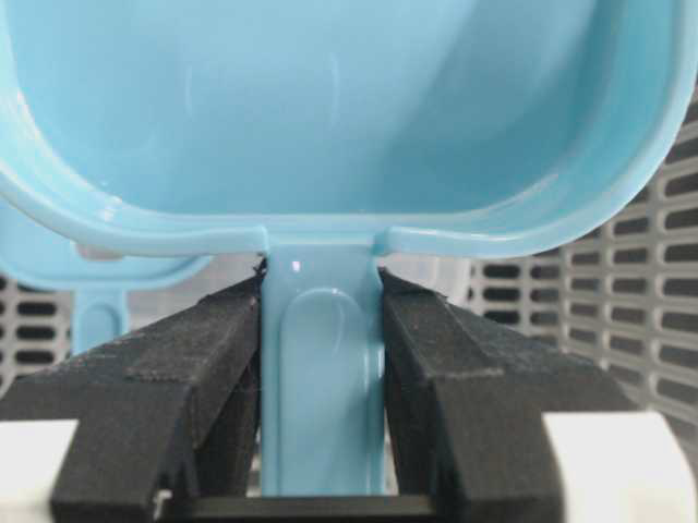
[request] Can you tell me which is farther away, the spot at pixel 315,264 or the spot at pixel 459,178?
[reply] the spot at pixel 459,178
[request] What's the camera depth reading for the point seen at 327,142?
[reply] 171 mm
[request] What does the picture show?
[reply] A dark gripper holds a light blue scoop-like object by its handle, with a similar blue object and a slotted grey basket behind it.
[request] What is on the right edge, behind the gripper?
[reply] A grey slotted basket wall
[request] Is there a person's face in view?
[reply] No, none is visible.
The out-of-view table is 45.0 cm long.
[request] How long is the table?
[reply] The table is 45.0 cm long.
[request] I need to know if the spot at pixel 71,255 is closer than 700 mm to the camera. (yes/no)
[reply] yes
